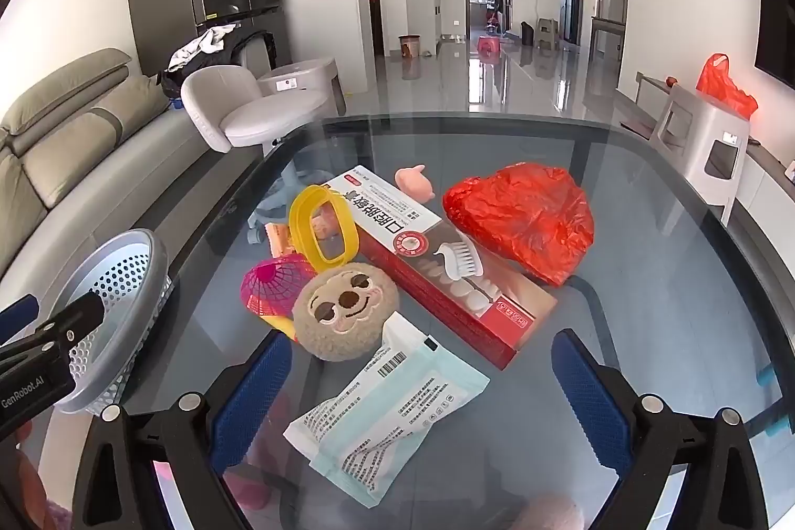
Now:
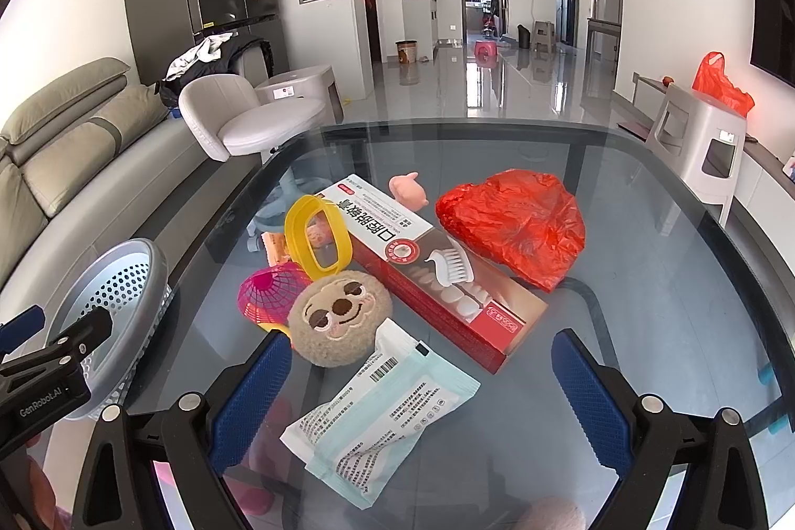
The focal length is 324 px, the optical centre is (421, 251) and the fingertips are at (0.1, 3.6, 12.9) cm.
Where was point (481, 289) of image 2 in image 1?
[491, 284]
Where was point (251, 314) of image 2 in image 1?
[254, 306]
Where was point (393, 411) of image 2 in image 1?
[401, 407]
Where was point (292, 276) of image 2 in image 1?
[296, 268]
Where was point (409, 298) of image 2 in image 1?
[416, 291]
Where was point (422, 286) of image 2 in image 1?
[431, 280]
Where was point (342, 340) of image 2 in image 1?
[348, 333]
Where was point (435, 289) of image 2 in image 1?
[444, 282]
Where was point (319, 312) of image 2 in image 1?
[325, 304]
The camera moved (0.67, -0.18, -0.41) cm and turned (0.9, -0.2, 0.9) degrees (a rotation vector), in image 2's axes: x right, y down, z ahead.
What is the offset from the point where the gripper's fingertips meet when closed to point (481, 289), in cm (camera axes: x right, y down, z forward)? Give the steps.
Same point in image 1: (491, 284)
Lens distortion: small
Without the rotation = (491, 284) rotated by (-0.9, 0.2, -0.9) degrees = (493, 288)
Parallax in x = 493 - 481 = 12 px
Pixels from centre = 493 - 421 = 72 px
Depth = (focal length * move right - pixels from centre * move ahead) / parallax = (324 * 0.67 - 72 * (-0.41)) / 12 = (217.08 - (-29.52)) / 12 = 246.6 / 12 = 20.6 cm
Right of the camera = (x - centre x) * depth / focal length = (481 - 421) * 20.6 / 324 = 3.8 cm
Down from the camera = (y - centre y) * depth / focal length = (289 - 251) * 20.6 / 324 = 2.4 cm
Offset = (right, down, depth) - fingertips = (3.8, 2.4, 20.6) - (0.1, 3.6, 12.9) = (3.7, -1.2, 7.7) cm
Would closing now pinch that exact spot? no
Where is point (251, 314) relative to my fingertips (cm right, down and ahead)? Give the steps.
Same point in image 1: (254, 306)
Lens distortion: too large to triangulate
Depth ~ 22.7 cm
Right of the camera ~ -13.4 cm
Down from the camera ~ 5.0 cm
Offset = (right, down, depth) - fingertips = (-13.4, 5.0, 22.7) - (0.1, 3.6, 12.9) = (-13.5, 1.4, 9.8) cm
Would closing now pinch that exact spot? no
